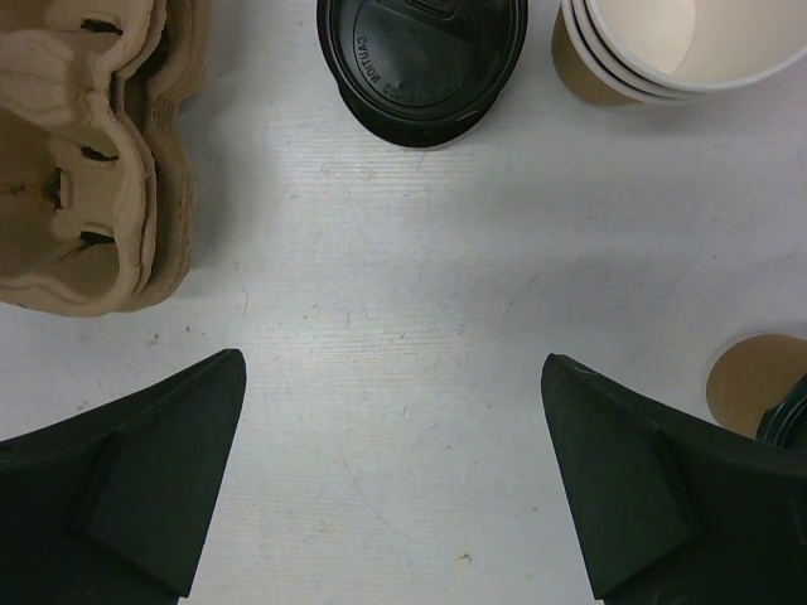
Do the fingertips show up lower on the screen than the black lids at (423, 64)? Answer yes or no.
Yes

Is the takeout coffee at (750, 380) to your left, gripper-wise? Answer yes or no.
No

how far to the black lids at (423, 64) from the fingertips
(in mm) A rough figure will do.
154

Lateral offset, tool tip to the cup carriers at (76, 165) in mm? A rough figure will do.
left by 164

